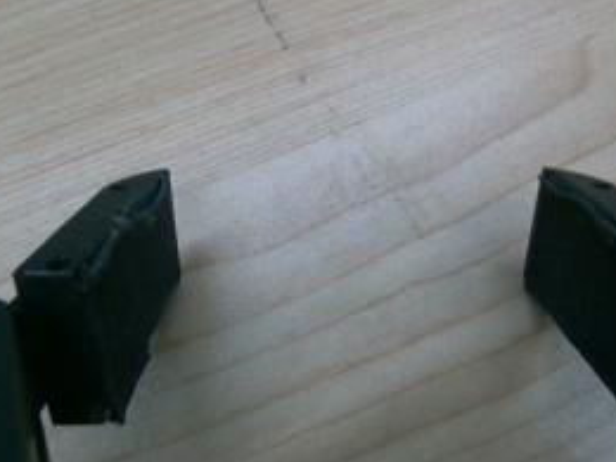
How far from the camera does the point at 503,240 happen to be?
10.5 centimetres

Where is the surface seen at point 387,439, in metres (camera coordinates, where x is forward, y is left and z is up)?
(0.091, -0.014, -0.037)

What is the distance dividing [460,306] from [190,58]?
85 mm

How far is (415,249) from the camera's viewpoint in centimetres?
10.4

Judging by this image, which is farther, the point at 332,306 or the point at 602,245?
the point at 332,306

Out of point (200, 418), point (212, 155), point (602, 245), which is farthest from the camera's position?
point (212, 155)

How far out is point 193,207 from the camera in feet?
0.356

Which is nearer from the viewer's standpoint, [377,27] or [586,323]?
[586,323]

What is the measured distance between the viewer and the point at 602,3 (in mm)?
132

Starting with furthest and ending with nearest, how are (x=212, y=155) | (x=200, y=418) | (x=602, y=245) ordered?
(x=212, y=155) → (x=200, y=418) → (x=602, y=245)

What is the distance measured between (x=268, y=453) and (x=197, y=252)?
4.0cm

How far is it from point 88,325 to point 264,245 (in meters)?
0.045

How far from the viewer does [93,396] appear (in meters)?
0.069

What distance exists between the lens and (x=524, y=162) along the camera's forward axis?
113 mm

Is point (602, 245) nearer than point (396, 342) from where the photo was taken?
Yes

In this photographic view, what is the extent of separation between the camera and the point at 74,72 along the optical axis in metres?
0.123

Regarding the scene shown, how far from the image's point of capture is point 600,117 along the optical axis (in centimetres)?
11.7

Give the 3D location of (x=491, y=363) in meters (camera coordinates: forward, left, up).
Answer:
(0.096, -0.034, -0.025)

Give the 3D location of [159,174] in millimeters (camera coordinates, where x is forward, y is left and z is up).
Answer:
(90, 26, 10)

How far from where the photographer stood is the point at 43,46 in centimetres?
12.7

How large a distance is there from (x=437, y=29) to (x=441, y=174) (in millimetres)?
42

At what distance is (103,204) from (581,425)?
3.55 inches
